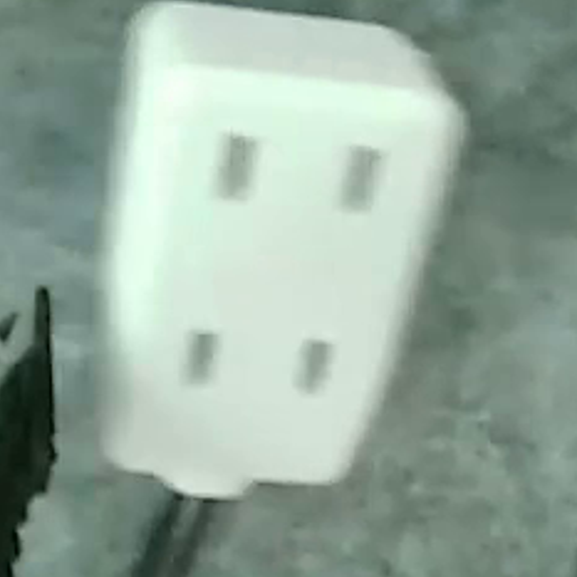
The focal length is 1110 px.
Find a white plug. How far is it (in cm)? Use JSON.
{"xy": [286, 149], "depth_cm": 10.6}
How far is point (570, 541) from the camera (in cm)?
15.2
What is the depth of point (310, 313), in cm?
11.4
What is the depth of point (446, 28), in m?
0.13
